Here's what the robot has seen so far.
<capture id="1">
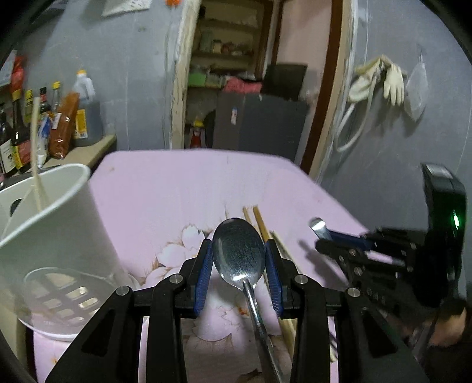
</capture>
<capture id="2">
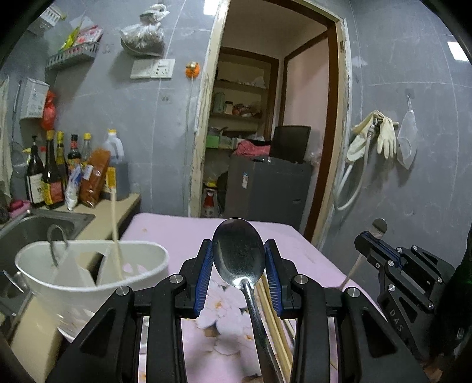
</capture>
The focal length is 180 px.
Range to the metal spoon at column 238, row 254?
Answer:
About 11 centimeters from the camera.
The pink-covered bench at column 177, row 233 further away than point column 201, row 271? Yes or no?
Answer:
Yes
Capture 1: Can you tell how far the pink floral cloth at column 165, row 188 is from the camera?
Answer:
Somewhere near 28 centimeters.
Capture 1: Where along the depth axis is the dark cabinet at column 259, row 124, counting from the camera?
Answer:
103 centimeters from the camera.
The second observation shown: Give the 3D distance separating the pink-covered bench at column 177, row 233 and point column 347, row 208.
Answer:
92 centimeters
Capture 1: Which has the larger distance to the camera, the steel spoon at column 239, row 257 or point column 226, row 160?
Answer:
My answer is point column 226, row 160.
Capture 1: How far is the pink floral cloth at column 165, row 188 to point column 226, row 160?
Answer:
16 centimeters or so.
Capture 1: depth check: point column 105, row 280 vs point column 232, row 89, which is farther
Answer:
Point column 232, row 89 is the more distant one.
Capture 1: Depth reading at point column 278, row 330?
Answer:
About 13 centimeters from the camera.
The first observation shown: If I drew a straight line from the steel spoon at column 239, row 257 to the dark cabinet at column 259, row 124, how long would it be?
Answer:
Estimated: 106 centimeters.
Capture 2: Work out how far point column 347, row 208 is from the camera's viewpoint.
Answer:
I'd estimate 91 centimeters.
